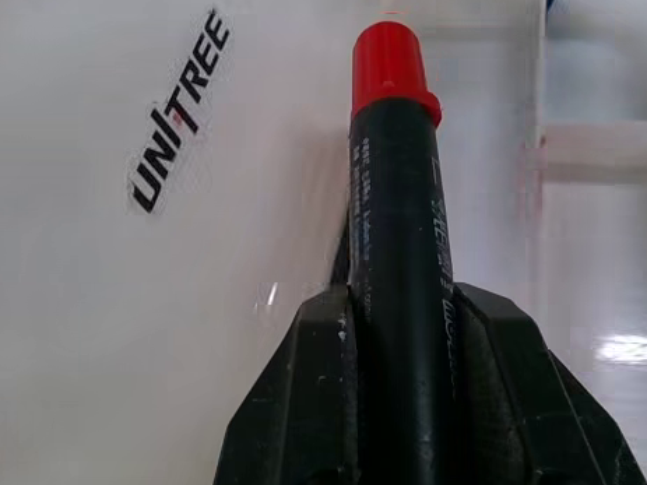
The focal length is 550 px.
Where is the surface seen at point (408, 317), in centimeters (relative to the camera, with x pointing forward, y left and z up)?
(8.4, -1.3, -1.2)

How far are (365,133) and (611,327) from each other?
0.079 metres

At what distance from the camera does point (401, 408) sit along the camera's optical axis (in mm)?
75

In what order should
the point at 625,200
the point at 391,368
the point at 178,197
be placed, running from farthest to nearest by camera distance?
the point at 625,200, the point at 178,197, the point at 391,368

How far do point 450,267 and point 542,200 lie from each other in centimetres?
7.2

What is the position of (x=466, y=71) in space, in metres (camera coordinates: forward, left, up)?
(0.182, -0.047, 0.056)

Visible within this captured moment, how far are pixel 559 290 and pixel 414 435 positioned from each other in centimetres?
8.5

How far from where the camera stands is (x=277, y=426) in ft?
0.206

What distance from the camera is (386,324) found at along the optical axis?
0.276 feet

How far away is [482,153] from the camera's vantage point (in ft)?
0.540

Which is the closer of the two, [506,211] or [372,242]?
[372,242]

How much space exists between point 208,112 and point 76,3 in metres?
0.032

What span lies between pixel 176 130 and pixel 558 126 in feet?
0.344

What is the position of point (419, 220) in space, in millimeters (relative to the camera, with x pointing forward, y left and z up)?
(96, -17, 4)

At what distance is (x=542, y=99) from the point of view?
0.165 meters

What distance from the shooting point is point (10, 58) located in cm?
8.8

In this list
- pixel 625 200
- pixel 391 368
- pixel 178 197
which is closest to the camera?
pixel 391 368

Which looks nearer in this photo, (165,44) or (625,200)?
(165,44)

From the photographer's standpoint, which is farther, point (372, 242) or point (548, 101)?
point (548, 101)

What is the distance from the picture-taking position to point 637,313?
0.134 metres

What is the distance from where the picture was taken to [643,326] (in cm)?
13.2

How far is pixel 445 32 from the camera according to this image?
0.193 metres
